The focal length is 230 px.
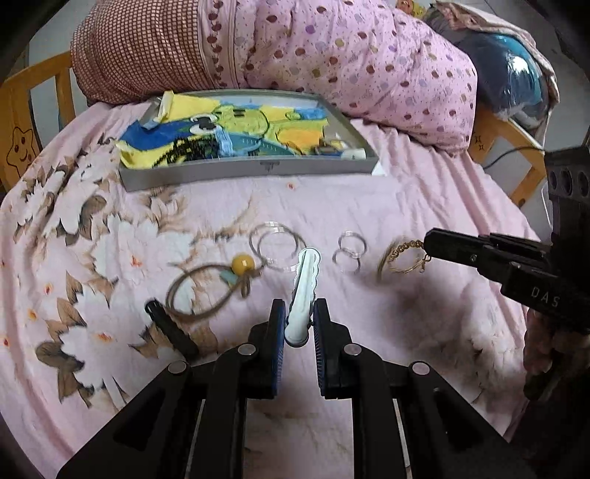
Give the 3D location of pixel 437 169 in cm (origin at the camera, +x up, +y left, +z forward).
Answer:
(16.9, -30.3, 39.5)

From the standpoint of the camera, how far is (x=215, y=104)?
0.354 meters

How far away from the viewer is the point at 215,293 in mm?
165

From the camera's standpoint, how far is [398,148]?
1.321 ft

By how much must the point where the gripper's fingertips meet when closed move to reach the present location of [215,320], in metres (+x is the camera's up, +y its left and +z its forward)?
(-0.018, 0.059, 0.022)

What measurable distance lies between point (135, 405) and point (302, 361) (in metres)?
0.119

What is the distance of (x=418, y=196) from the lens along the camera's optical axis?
12.27 inches

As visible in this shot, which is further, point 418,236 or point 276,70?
point 276,70

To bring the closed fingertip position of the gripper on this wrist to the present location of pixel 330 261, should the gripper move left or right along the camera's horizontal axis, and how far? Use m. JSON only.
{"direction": "right", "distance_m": 0.032}

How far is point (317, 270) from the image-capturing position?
0.139 metres

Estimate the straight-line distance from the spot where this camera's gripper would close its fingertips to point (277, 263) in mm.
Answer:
69

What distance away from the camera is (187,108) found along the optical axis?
0.328 meters

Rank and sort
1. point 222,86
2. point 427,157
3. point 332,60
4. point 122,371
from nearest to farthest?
point 122,371 < point 332,60 < point 222,86 < point 427,157

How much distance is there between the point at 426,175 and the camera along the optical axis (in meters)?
0.362

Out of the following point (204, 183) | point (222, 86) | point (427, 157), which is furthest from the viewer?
point (427, 157)

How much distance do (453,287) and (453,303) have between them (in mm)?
24

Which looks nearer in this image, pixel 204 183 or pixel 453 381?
pixel 453 381

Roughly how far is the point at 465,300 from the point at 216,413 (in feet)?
0.903

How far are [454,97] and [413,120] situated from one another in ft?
0.422

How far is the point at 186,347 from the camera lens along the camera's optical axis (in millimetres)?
135

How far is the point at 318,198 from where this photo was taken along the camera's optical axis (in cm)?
25.8

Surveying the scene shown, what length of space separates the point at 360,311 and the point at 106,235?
24.6 cm

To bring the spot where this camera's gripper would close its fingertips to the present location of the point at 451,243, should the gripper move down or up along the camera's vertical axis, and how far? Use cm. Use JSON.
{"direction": "up", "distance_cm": 3.8}

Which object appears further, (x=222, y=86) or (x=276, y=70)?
(x=222, y=86)

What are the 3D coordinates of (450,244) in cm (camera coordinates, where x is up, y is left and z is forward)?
(0.2, -10.2, 12.5)

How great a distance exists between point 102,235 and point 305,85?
0.452 meters

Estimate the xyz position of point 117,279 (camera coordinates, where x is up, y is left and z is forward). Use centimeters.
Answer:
(-2.6, 15.1, 14.5)
